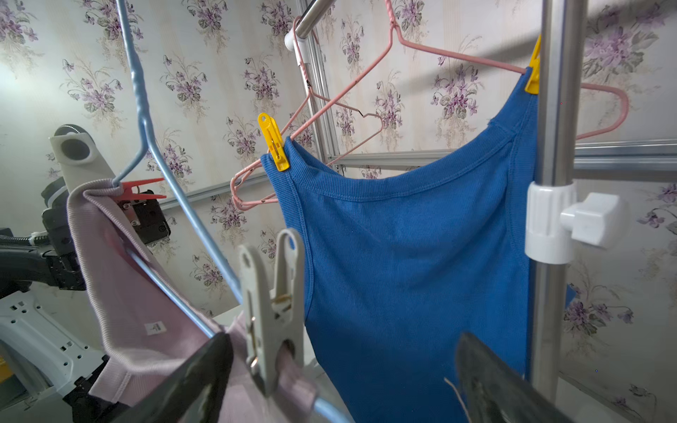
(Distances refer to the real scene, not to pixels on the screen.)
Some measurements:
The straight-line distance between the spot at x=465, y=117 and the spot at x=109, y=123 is 93 cm.
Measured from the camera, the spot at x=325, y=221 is 27 cm away.
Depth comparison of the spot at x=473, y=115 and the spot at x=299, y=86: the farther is the spot at x=299, y=86.
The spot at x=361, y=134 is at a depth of 83 cm.
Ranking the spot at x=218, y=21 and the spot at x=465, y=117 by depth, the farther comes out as the spot at x=218, y=21.
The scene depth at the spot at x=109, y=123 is 66 cm.
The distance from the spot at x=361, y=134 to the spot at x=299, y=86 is 30 cm.
